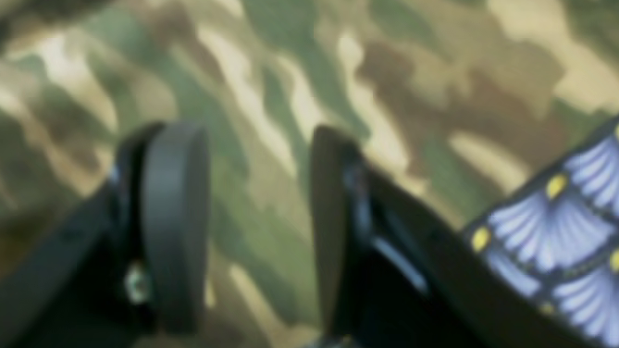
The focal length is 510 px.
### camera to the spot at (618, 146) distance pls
Maybe 6.6 in.

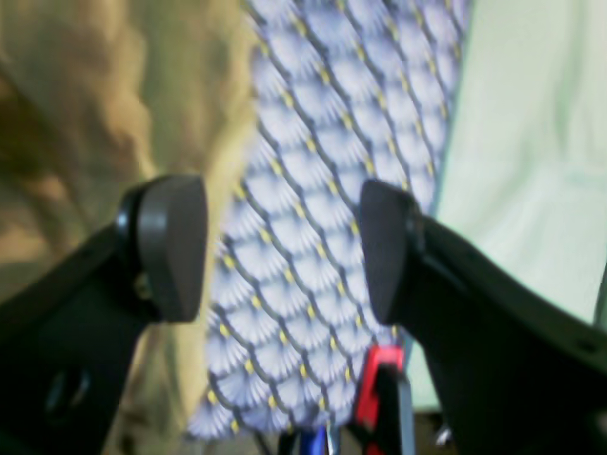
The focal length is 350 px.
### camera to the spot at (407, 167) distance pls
Maybe 9.6 in.

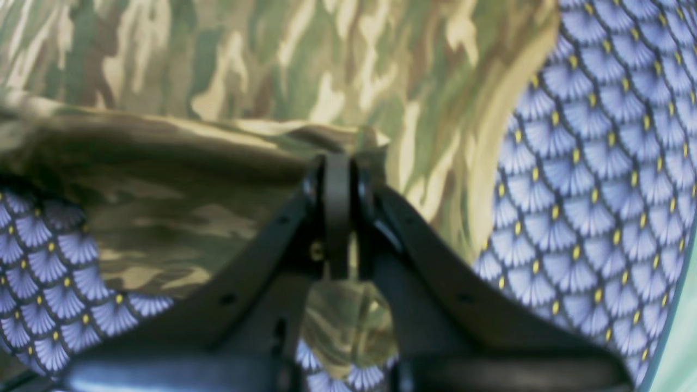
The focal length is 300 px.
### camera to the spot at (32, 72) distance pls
Maybe 8.2 in.

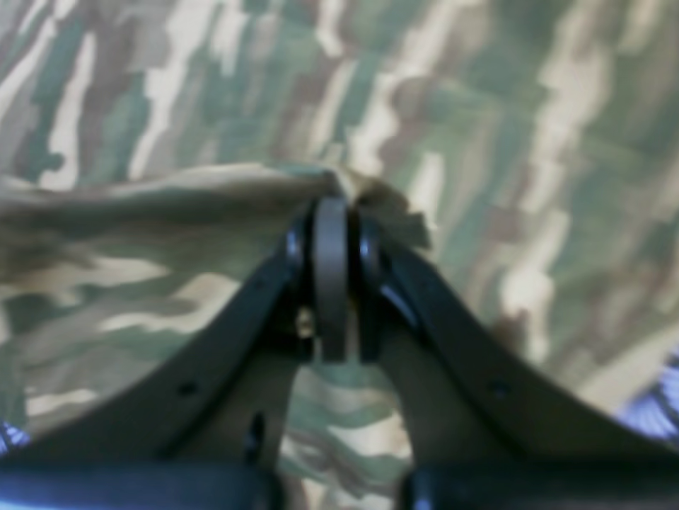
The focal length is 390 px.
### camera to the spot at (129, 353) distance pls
Maybe 6.9 in.

